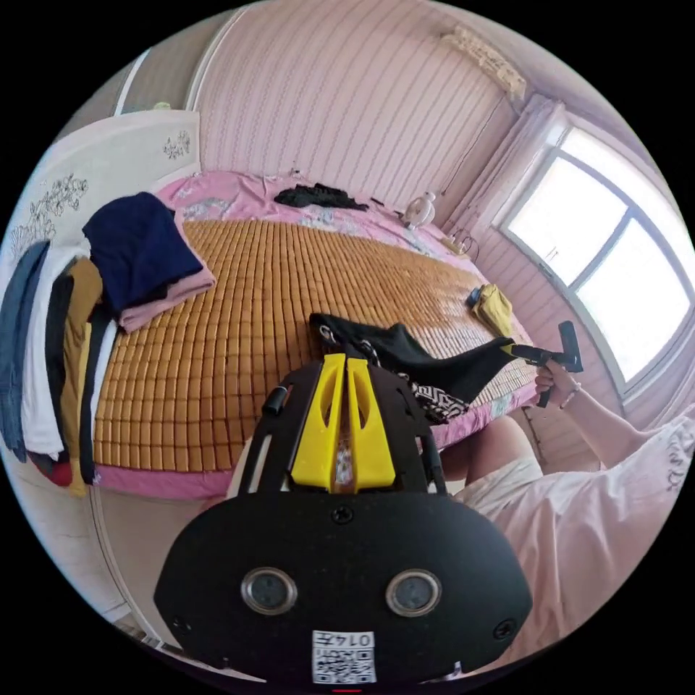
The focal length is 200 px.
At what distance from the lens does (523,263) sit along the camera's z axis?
189.0cm

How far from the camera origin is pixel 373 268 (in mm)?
986

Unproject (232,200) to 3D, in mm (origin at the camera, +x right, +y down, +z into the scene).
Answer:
(-793, -1027, 1010)

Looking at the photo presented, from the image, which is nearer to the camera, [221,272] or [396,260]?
[221,272]

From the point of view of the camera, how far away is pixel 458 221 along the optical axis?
2.372m

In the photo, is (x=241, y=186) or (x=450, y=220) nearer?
(x=241, y=186)

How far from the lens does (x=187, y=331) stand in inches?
18.60

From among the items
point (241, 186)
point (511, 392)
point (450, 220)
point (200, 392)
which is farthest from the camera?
point (450, 220)

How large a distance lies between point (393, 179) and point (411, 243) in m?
1.220

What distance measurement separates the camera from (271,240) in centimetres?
83.6

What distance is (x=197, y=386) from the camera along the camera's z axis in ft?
1.351

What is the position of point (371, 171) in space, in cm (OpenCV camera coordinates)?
(23.2, -202.0, 172.8)

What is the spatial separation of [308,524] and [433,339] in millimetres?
884

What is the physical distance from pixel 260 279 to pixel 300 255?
0.260 meters

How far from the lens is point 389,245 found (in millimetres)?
1253

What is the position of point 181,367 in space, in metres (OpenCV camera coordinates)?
(-0.432, 0.034, 0.417)

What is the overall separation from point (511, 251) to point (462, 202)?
3.201 feet

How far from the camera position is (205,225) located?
0.773 m

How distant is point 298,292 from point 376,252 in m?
0.652

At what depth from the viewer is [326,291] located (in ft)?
2.491

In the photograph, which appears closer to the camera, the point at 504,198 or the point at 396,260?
the point at 396,260

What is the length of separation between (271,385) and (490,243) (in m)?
3.182

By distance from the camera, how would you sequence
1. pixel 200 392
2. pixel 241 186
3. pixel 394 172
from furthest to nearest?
pixel 394 172 → pixel 241 186 → pixel 200 392
